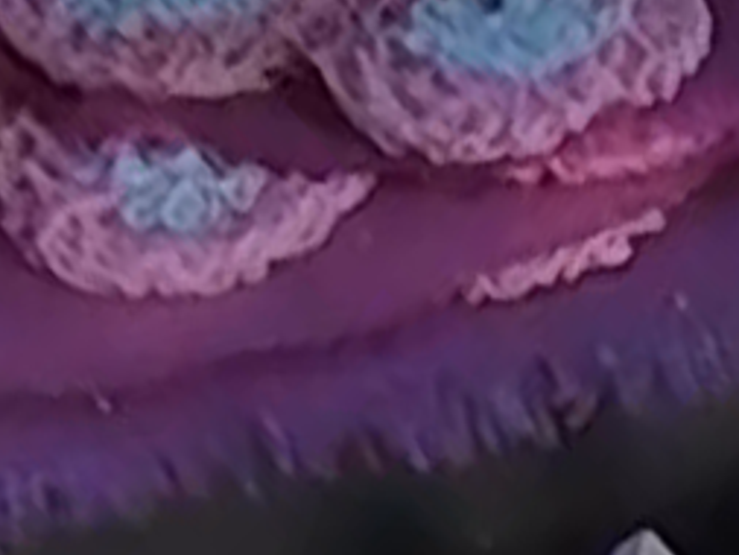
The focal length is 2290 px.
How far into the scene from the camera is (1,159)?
1.571 ft

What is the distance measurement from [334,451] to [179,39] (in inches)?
4.41

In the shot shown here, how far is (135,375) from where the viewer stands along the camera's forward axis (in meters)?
0.44

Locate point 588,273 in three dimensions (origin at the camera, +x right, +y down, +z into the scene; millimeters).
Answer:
(43, -1, 450)

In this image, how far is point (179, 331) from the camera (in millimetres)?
446

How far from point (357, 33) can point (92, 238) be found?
0.233 ft

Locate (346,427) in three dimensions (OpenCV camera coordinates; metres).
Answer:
(-0.004, 0.028, 0.426)

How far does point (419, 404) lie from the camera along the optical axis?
0.43 m

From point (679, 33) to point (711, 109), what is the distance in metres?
0.02

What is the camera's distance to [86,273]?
45.5 cm

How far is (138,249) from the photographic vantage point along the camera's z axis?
0.46 m

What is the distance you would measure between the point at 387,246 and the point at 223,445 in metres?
0.05

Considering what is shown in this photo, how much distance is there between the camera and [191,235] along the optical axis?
1.502ft

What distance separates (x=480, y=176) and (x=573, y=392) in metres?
0.06

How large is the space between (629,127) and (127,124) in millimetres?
104

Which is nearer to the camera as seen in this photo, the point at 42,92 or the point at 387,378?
the point at 387,378

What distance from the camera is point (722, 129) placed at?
1.503ft

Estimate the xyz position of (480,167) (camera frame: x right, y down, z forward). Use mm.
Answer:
(22, -22, 454)

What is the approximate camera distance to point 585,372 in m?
0.43
